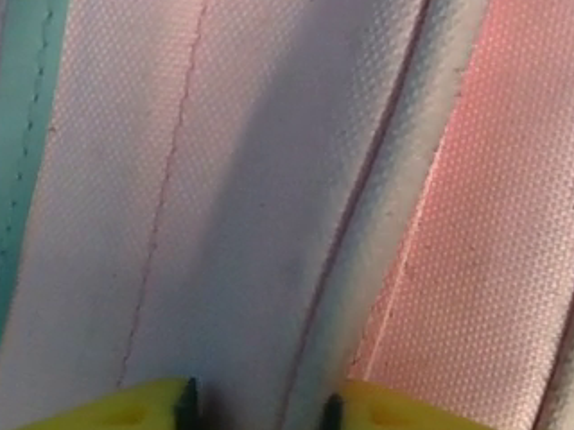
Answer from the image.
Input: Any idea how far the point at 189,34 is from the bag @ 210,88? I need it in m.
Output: 0.008 m
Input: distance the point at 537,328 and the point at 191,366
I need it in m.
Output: 0.042 m
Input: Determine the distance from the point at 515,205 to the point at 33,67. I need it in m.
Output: 0.062 m
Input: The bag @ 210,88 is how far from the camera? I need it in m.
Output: 0.084 m
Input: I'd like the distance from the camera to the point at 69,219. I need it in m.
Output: 0.091 m
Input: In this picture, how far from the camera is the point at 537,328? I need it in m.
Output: 0.085 m
